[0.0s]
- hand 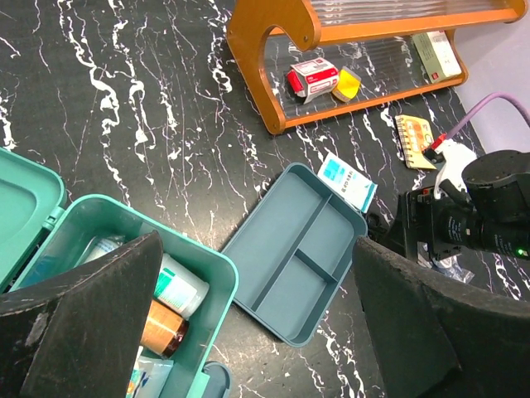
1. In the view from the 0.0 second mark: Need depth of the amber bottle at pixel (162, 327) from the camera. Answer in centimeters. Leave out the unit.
33.0
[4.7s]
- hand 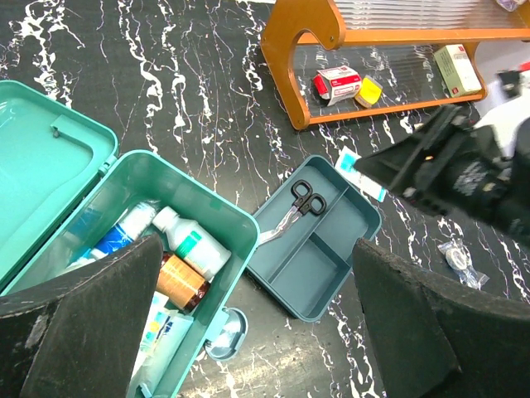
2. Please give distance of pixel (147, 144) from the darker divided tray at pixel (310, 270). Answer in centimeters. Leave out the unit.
29.2
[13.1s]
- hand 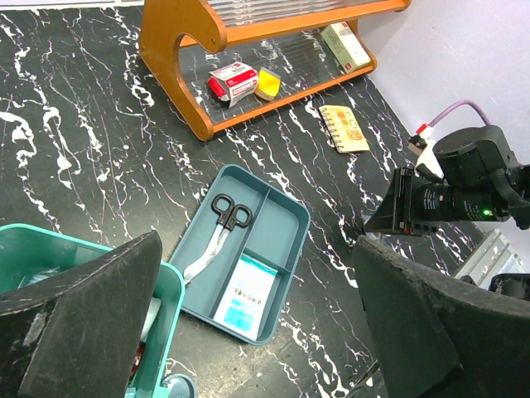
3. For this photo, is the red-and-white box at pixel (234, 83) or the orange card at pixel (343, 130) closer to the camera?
red-and-white box
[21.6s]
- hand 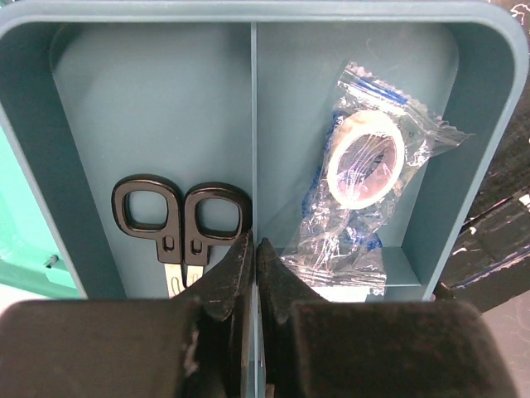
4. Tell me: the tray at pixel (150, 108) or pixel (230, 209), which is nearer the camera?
tray at pixel (150, 108)
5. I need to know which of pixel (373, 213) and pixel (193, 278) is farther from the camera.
pixel (193, 278)
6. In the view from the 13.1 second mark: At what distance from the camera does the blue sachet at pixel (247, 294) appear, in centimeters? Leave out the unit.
43.1
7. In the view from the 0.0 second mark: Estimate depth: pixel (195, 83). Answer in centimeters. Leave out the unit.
48.0
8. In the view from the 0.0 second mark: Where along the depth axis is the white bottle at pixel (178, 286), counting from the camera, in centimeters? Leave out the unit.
34.6
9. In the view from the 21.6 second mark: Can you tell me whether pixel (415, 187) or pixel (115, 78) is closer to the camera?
pixel (115, 78)
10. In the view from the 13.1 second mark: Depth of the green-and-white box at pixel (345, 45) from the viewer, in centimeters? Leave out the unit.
70.7
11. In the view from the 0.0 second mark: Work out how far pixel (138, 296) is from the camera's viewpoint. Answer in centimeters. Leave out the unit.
12.3
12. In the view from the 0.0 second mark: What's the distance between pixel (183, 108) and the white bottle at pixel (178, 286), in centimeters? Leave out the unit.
25.1
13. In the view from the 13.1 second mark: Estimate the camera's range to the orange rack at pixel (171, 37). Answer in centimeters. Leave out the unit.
43.5
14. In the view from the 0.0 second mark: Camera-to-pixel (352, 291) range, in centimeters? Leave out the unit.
47.5
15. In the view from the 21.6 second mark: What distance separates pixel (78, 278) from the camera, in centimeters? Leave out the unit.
15.7
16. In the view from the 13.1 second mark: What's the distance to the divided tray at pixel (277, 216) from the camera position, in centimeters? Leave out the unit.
50.5
